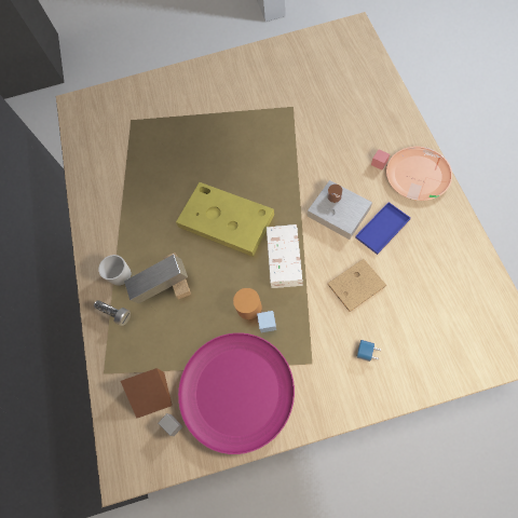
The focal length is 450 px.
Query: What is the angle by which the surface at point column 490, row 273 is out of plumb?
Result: 90 deg.
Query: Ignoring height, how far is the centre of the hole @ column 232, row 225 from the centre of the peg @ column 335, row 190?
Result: 24.8 cm.
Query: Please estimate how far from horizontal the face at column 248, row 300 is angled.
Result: 0 deg.
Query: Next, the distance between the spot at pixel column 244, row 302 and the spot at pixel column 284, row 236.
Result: 17.8 cm.
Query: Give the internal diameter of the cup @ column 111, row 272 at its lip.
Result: 5.5 cm.
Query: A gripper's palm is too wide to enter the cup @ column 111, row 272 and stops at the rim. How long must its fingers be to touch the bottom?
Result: 4.5 cm.
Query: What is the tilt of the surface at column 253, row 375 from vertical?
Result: 90 deg.
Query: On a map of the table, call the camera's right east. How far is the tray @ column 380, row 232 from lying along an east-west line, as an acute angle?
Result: 46 deg.
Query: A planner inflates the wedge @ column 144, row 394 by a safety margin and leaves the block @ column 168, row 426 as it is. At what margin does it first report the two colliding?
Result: 1.6 cm.
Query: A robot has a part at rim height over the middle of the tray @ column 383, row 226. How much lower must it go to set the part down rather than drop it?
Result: 0.8 cm.
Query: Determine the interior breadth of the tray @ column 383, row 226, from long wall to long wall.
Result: 6.0 cm.
